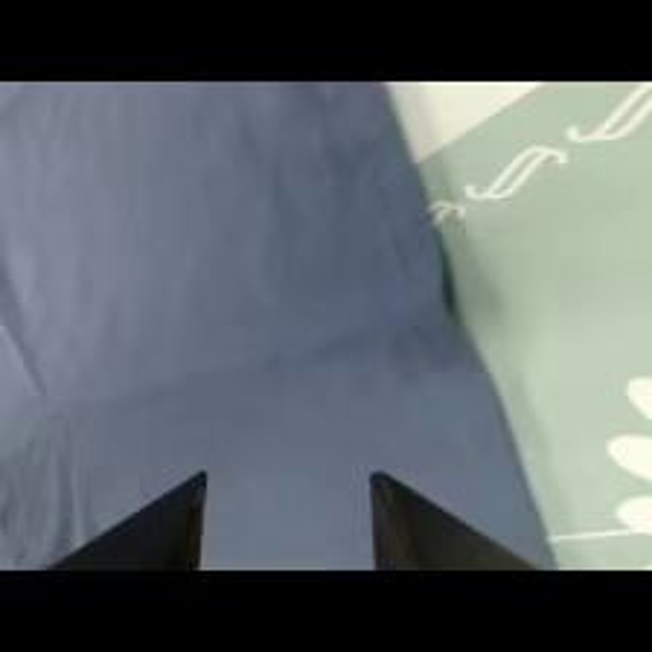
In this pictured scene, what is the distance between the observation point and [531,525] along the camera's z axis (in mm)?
241

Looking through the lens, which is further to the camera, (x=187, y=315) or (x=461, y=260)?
(x=187, y=315)

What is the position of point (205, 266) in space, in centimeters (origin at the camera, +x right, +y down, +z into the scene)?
(-3.8, -4.6, 32.2)

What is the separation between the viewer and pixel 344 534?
309mm

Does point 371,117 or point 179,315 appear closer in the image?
point 371,117

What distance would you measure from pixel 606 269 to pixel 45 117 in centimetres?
31.3

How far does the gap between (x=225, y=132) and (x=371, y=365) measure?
0.119m

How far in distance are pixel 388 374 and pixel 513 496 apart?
0.065 metres

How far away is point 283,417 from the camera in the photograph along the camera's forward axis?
1.034ft

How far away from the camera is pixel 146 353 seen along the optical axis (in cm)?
37.8

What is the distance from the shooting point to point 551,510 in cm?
23.4

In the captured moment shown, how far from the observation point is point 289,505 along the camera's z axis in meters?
0.330

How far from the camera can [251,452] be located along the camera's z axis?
33.8 centimetres

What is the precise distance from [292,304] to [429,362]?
69mm

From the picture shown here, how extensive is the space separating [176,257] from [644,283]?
0.215 meters

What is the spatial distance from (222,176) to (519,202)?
137mm

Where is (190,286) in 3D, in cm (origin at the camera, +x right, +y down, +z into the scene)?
(-4.6, -3.8, 33.4)

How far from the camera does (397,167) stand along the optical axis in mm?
237

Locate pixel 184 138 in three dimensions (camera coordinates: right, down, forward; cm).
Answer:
(-4.5, -10.3, 30.7)

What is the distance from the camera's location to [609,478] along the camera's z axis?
21.7 cm
